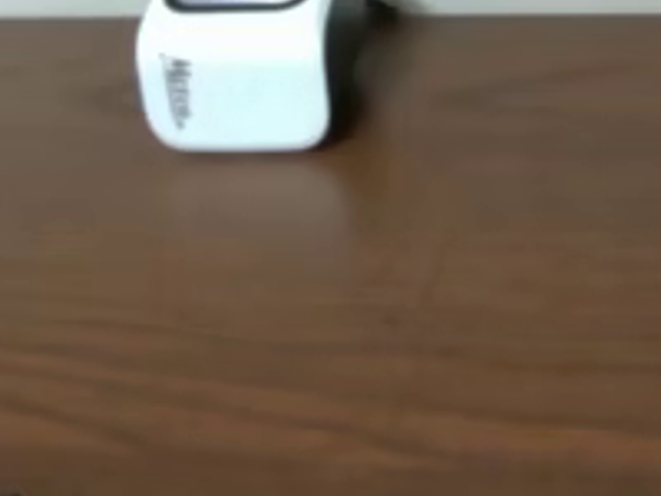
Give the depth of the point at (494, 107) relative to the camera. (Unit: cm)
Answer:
52 cm.
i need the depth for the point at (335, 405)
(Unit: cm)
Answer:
37 cm.
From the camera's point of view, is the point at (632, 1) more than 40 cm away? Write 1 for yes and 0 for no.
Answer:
1
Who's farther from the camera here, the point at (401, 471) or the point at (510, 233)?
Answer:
The point at (510, 233).
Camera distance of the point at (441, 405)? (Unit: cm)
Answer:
36 cm.
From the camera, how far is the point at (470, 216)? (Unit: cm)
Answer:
45 cm.
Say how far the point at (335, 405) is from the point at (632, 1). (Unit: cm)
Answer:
34 cm.
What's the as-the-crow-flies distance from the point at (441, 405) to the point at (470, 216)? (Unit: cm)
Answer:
11 cm.
